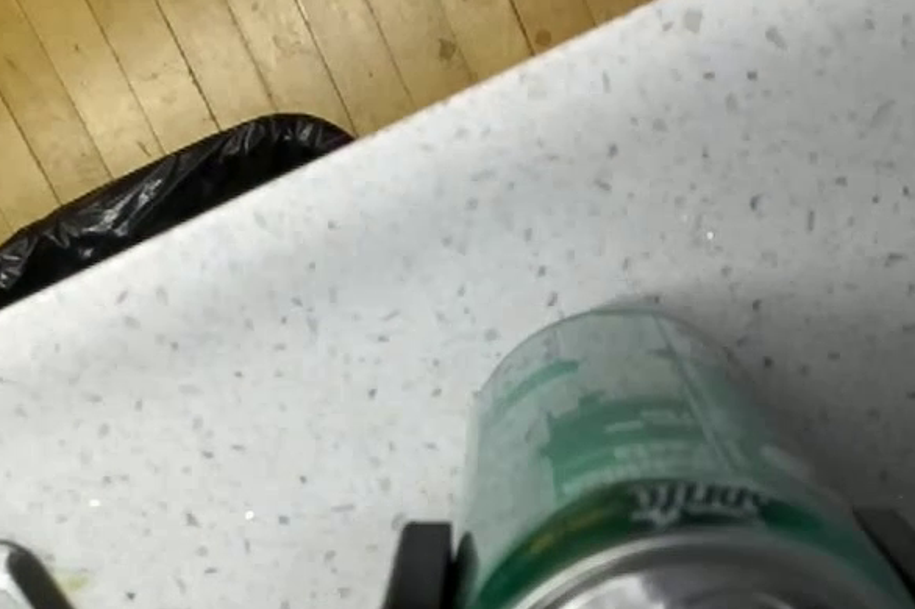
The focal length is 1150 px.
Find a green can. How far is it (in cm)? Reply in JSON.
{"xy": [700, 592], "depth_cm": 12.3}
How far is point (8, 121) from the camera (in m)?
1.076
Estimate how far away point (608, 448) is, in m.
0.142
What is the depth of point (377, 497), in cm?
23.6
